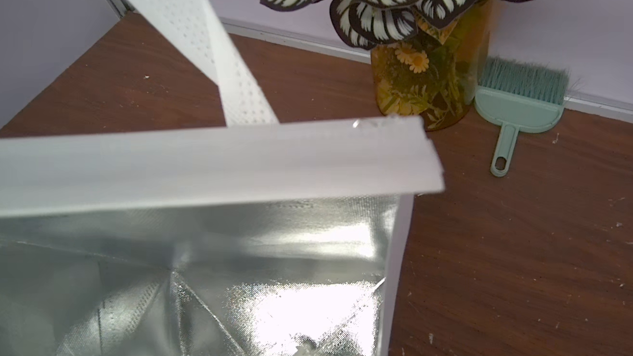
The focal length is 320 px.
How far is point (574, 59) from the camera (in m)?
0.44
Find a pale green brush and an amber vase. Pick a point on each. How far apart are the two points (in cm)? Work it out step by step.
Pale green brush: pixel (521, 91), depth ~ 46.4 cm
Amber vase: pixel (428, 69), depth ~ 37.3 cm
Offset across the image ~ 15.1 cm
Depth offset = 46.4 - 37.3 = 9.1 cm
Distance = sqrt(offset across the image**2 + depth offset**2) = sqrt(15.1**2 + 9.1**2) = 17.6 cm
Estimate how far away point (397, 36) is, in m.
0.26
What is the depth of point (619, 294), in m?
0.34
